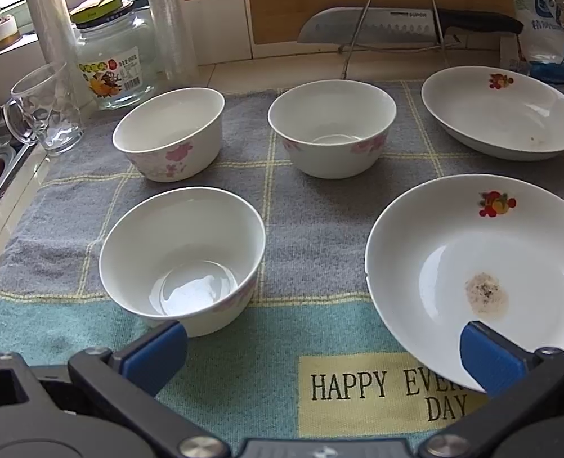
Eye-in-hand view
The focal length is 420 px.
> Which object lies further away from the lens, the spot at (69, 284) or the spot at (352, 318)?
spot at (69, 284)
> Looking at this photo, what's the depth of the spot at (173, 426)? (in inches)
2.7
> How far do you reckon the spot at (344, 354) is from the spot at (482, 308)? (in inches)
3.8
